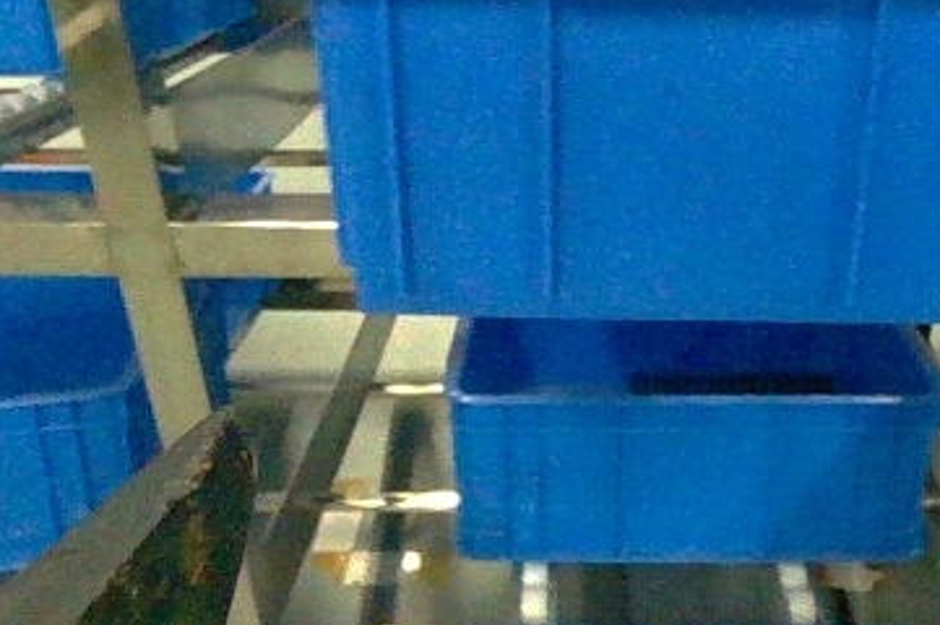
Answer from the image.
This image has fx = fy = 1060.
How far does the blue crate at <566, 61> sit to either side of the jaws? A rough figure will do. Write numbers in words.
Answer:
Left: two centimetres.
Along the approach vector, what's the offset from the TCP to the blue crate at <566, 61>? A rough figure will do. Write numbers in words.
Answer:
Thirty-three centimetres.
